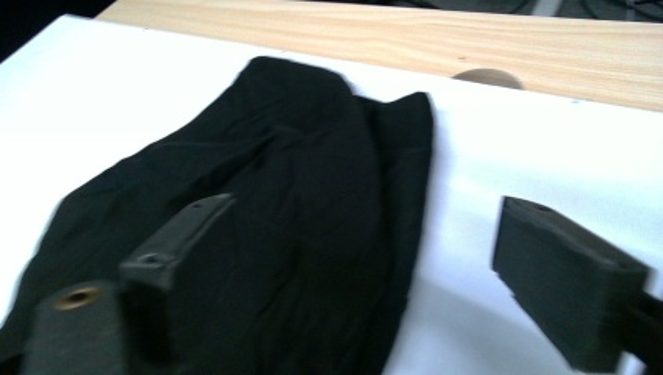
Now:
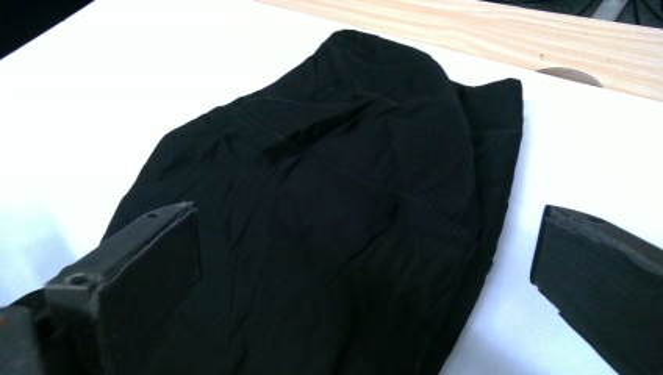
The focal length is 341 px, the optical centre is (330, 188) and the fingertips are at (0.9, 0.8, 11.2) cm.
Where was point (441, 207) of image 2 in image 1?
[342, 248]
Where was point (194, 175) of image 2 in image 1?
[98, 239]
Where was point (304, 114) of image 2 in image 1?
[209, 157]
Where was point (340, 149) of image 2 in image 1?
[247, 191]
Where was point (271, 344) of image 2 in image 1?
out of view
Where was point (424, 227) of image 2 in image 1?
[325, 275]
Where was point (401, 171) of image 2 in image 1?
[304, 210]
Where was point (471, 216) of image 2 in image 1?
[376, 253]
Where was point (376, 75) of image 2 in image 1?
[286, 104]
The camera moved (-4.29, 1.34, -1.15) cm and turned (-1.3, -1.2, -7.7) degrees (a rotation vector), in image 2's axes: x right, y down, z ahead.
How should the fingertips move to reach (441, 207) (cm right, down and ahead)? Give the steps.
Same point in image 1: (342, 248)
Lens distortion: small
Without the rotation = (342, 248) rotated by (1.3, 1.2, 7.7) degrees = (341, 242)
Shift in x = 341 - 441 = -100 px
Pixels from centre = 341 - 330 = 11 px
Depth = (focal length · move right - pixels from centre · move ahead) / shift = (341 · (-4.29) - 11 · (-1.15)) / (-100) = (-1462.89 - (-12.65)) / (-100) = -1450.24 / (-100) = 14.5 cm
Right of the camera = (x - centre x) · depth / focal length = (441 - 330) · 14.5 / 341 = 4.7 cm
Down from the camera = (y - centre y) · depth / focal length = (207 - 188) · 14.5 / 341 = 0.8 cm
Offset = (right, down, depth) - fingertips = (4.7, 0.8, 14.5) - (0.9, 0.8, 11.2) = (3.8, 0.0, 3.3) cm
If I closed now, would that point be between the fingertips? no
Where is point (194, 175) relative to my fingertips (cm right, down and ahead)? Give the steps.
Same point in image 1: (98, 239)
Lens distortion: small
Without the rotation = (98, 239) rotated by (1.3, 1.2, 7.7) degrees = (105, 200)
Shift in x = 105 - 194 = -89 px
Pixels from centre = 105 - 330 = -225 px
Depth = (focal length · move right - pixels from centre · move ahead) / shift = (341 · (-4.29) - (-225) · (-1.15)) / (-89) = (-1462.89 - 258.75) / (-89) = -1721.64 / (-89) = 19.3 cm
Right of the camera = (x - centre x) · depth / focal length = (194 - 330) · 19.3 / 341 = -7.7 cm
Down from the camera = (y - centre y) · depth / focal length = (175 - 188) · 19.3 / 341 = -0.7 cm
Offset = (right, down, depth) - fingertips = (-7.7, -0.7, 19.3) - (0.9, 0.8, 11.2) = (-8.6, -1.5, 8.1) cm
If I closed now, would that point be between the fingertips? no
